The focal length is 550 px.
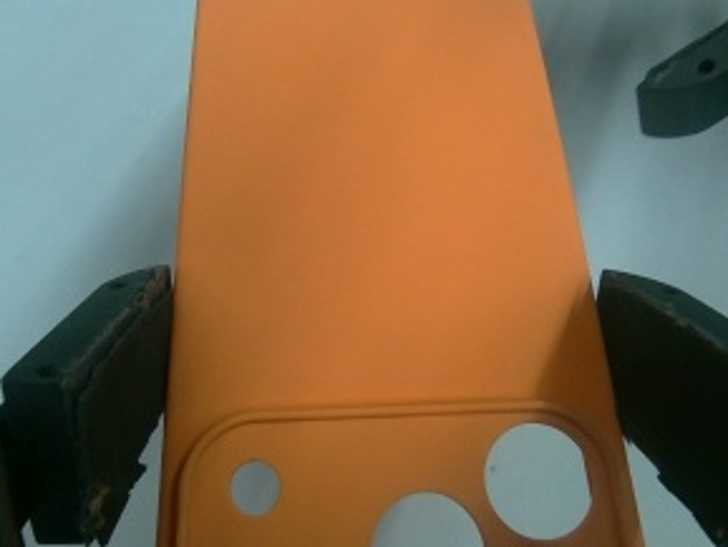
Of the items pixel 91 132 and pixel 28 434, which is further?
pixel 91 132

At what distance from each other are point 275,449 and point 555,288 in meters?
0.049

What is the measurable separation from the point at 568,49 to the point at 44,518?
0.251 metres

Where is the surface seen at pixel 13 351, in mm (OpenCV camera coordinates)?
(-111, 25, 168)

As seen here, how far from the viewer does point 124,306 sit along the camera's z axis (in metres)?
0.074

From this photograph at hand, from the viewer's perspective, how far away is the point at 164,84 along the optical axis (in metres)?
0.211

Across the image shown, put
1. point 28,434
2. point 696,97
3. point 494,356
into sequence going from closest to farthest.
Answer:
point 28,434 → point 494,356 → point 696,97

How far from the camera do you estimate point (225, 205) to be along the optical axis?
9.0 centimetres

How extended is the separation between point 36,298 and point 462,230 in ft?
0.495

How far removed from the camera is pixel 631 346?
8.4 centimetres

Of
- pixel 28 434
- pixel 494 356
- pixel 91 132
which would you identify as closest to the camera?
pixel 28 434

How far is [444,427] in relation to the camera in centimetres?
7.9

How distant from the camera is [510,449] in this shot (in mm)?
174

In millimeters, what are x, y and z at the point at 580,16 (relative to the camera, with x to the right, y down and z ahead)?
(97, -115, 247)

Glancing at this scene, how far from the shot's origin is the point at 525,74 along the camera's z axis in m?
0.103

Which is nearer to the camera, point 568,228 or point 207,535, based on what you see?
point 207,535

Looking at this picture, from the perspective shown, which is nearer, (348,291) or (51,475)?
(51,475)

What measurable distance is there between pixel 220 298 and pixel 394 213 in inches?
1.23

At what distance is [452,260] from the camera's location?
0.088 m

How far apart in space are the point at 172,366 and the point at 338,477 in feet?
0.097

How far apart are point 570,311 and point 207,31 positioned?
3.27 inches

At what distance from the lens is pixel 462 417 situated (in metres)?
0.080

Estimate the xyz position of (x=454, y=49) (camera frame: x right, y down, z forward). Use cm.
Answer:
(1.7, -4.3, 10.4)
